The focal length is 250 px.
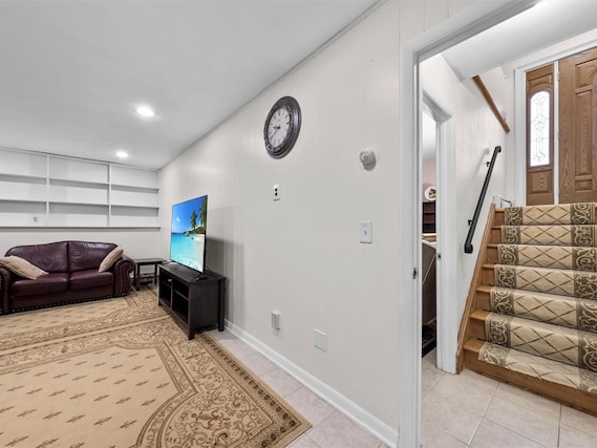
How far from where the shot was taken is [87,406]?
4.94 feet

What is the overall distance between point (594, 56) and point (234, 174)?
16.1 ft

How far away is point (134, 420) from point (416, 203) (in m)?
1.98

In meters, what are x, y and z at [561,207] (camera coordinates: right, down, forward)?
(2.82, -0.18, 2.78)

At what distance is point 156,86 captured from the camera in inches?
87.5

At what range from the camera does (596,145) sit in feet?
11.1

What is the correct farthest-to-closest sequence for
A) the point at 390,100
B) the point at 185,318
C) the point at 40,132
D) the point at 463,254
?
the point at 40,132, the point at 185,318, the point at 463,254, the point at 390,100

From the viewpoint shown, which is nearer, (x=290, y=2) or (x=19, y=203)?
(x=290, y=2)

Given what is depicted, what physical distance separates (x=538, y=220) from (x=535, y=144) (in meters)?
1.69

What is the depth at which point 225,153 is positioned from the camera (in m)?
2.87

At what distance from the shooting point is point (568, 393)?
5.31ft

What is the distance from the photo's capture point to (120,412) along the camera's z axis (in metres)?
1.46

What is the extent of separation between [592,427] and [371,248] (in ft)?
5.20

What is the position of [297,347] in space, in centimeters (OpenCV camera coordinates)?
(-1, 94, 189)

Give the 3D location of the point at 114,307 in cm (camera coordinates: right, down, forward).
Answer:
(-253, 116, 333)

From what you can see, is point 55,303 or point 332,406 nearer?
point 332,406

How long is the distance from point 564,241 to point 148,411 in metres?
3.78

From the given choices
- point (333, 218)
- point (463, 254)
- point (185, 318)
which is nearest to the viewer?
point (333, 218)

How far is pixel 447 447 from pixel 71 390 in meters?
2.34

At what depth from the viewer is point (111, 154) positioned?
423 centimetres

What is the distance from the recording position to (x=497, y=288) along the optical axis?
7.78ft

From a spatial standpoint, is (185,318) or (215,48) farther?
(185,318)

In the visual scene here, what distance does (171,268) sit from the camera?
3.10 m
